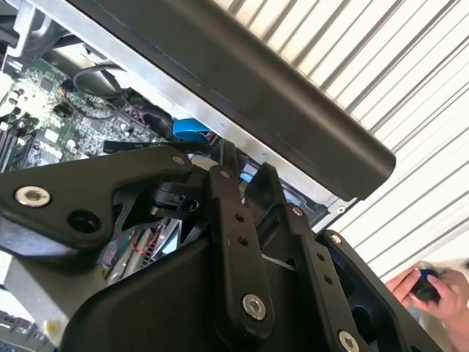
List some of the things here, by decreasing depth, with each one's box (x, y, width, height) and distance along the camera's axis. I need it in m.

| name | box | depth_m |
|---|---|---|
| green circuit board | [4, 59, 158, 111] | 0.324 |
| black cable | [122, 88, 53, 52] | 0.317 |
| black cable | [59, 80, 66, 40] | 0.282 |
| black cable | [73, 64, 52, 34] | 0.206 |
| black cable | [23, 33, 50, 34] | 0.177 |
| blue plastic part | [173, 118, 38, 25] | 0.172 |

